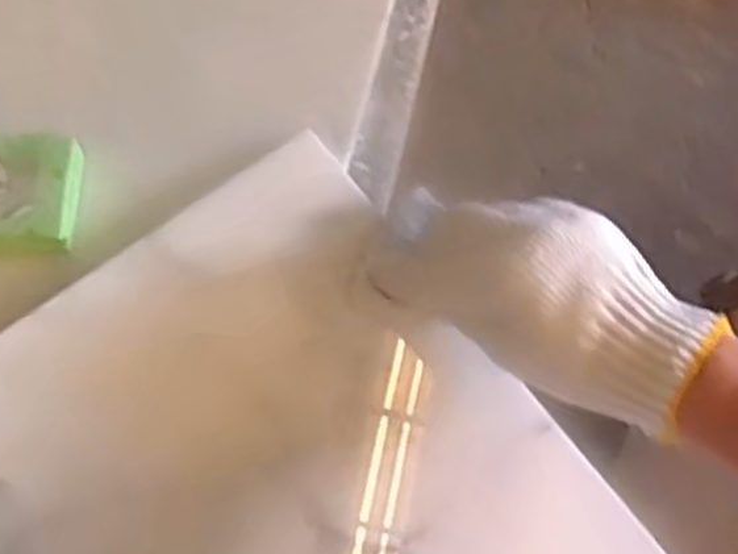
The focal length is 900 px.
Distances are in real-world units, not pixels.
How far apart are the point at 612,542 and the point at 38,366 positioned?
0.287 m

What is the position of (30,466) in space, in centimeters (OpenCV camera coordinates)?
(-15.6, 8.7, 40.8)

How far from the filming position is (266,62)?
510 mm

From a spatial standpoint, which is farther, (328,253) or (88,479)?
(328,253)

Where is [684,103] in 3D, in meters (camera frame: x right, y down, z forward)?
(0.486, -0.270, 1.429)

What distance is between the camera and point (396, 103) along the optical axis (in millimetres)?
520

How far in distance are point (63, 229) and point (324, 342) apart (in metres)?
0.146

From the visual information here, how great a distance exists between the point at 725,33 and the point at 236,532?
1.339 m

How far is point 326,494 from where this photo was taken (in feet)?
1.436

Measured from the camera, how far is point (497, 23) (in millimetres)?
1487

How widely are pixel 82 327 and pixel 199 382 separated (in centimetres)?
6.2

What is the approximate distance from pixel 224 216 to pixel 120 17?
0.148 m

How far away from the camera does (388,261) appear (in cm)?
46.0

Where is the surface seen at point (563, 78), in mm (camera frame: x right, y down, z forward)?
(310, -320, 1464)

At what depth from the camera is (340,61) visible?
51.8 centimetres

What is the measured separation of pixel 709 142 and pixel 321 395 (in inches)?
44.46

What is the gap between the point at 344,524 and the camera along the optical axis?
1.430ft

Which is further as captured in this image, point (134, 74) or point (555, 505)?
point (134, 74)

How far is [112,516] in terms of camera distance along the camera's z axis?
411 millimetres

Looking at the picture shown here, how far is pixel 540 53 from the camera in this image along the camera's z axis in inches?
57.92
